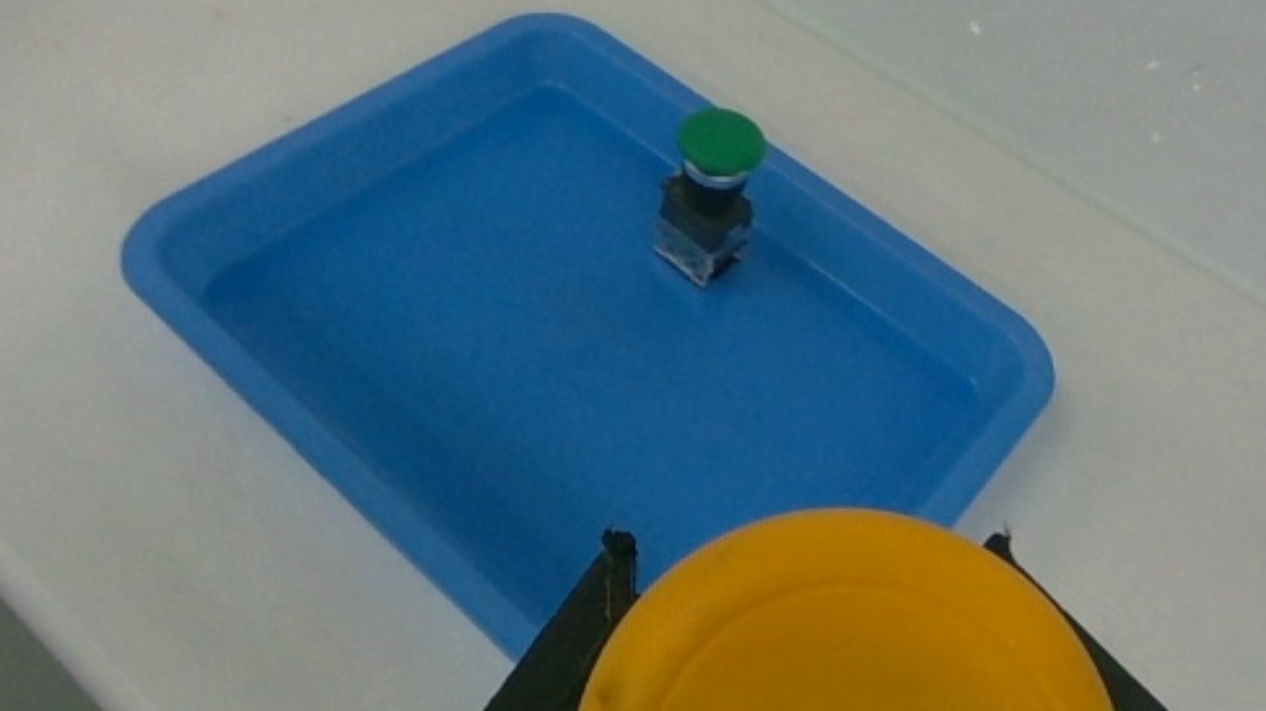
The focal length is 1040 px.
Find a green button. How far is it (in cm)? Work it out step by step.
Pixel: (725, 144)
Endpoints: (678, 144), (764, 144)
Span in pixels = 764 - 678 = 86 px
Physical span ≈ 3.6 cm
Depth = focal length · physical span / span in pixels = 1040 · 3.6 / 86 = 43.5 cm
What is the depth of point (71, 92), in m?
0.501
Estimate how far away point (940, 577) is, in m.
0.074
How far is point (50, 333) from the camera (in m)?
0.416
